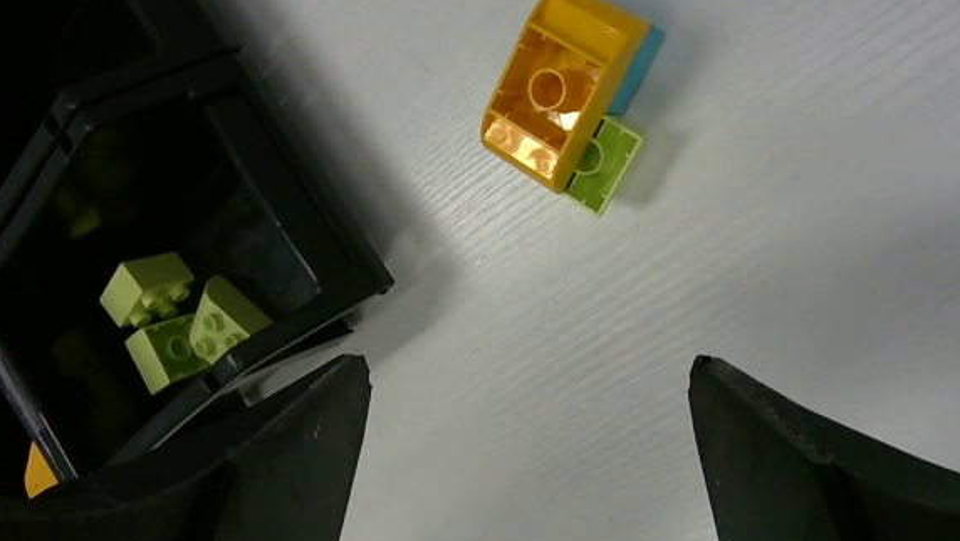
Could you tell me how far to the left or right the orange lego near (578, 44) is from the fingers? Answer in centimetres. Number only. Use signs: + is right.

+1.5

How much further along its pointing direction must the tool tip go to reach the level of the orange lego near (578, 44)? Answer in centimetres. Number only.

10.4

